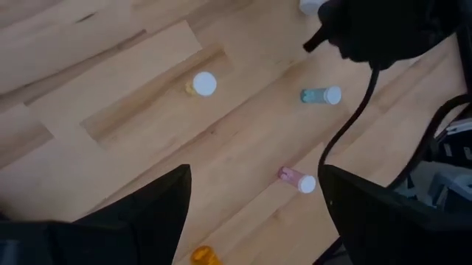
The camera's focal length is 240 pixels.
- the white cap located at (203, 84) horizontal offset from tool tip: 5 centimetres left.
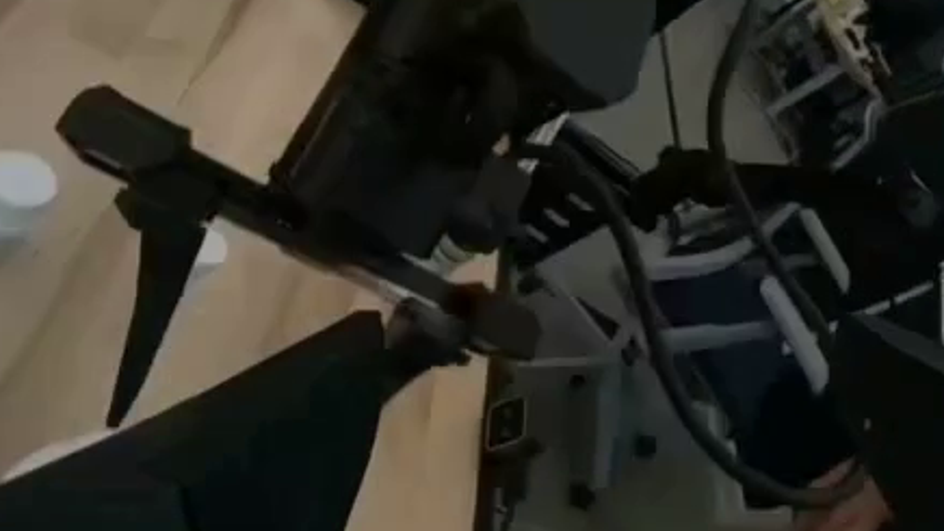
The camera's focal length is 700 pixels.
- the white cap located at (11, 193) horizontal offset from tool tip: 29 centimetres left.
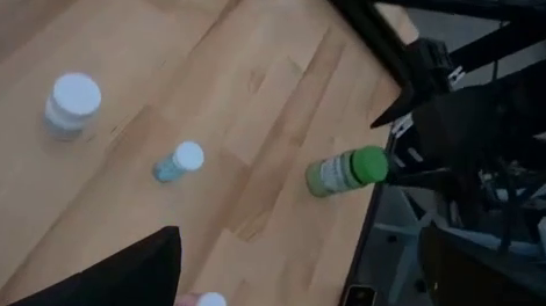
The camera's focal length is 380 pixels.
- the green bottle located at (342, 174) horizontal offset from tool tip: 8 centimetres right.
